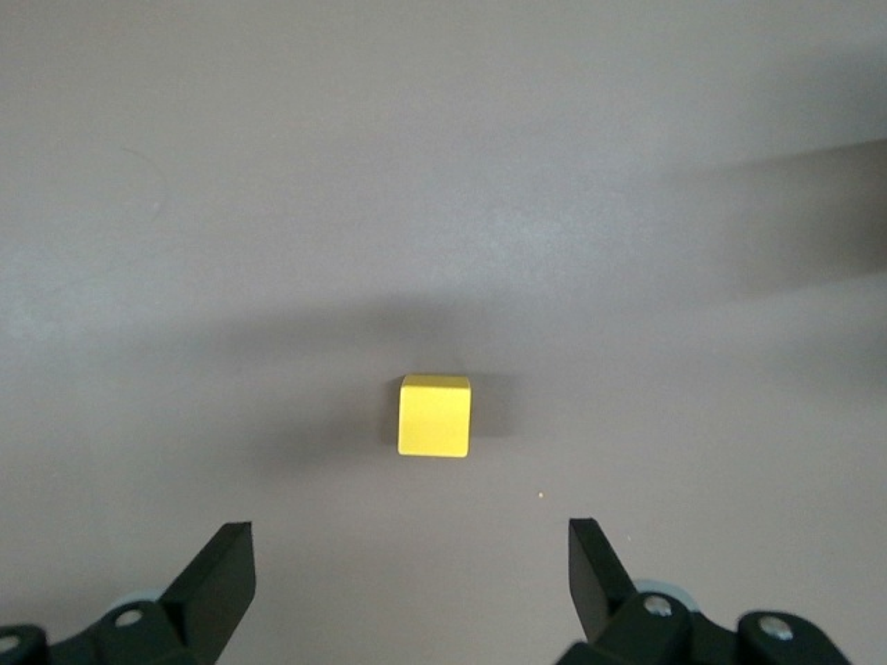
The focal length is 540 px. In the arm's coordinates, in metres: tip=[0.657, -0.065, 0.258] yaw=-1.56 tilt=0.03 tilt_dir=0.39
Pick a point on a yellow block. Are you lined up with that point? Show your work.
Yellow block: pixel (435, 402)
Where the gripper would land: (432, 393)
Offset right in the picture ≈ 0.002 m
Offset up in the picture ≈ -0.006 m
Picture right, in the arm's axes = (cos(yaw), sin(yaw)) = (cos(-1.56), sin(-1.56)) = (0.011, -1.000)
Picture up, in the arm's axes = (-sin(yaw), cos(yaw)) = (1.000, 0.011)
Move = offset right * picture right + offset up * picture up = 0.002 * (0.011, -1.000) + (-0.006) * (1.000, 0.011) = (-0.006, -0.002) m
New position = tip + move = (0.657, -0.065) + (-0.006, -0.002) = (0.651, -0.067) m
Length of the move = sqrt((-0.006)^2 + (-0.002)^2) = 0.006 m
Lined up (within 0.02 m)? 0.006 < 0.02, so yes
